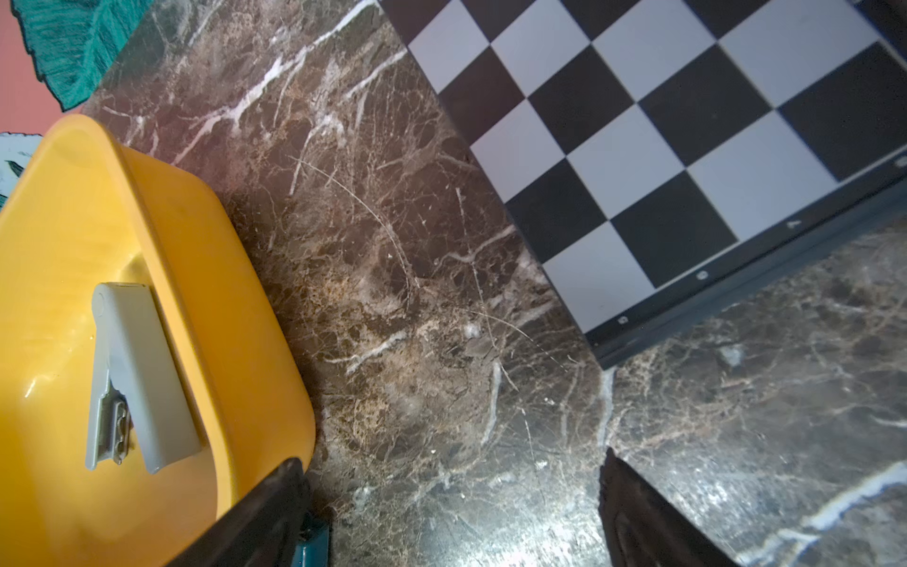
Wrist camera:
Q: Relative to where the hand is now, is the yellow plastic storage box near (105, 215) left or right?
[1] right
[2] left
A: 2
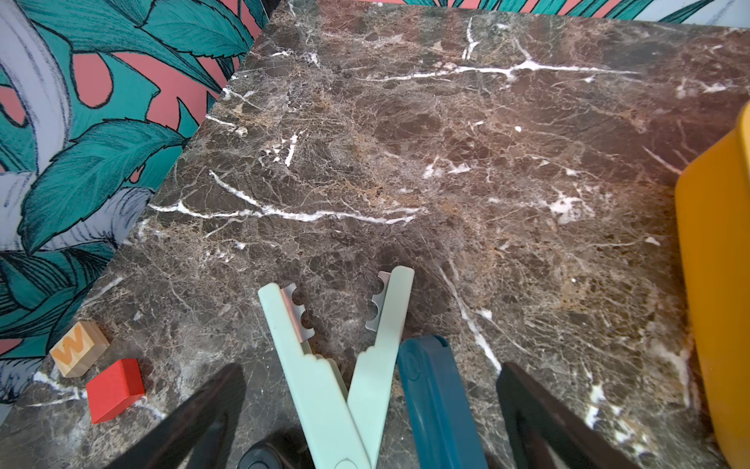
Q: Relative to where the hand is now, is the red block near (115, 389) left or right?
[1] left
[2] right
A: 1
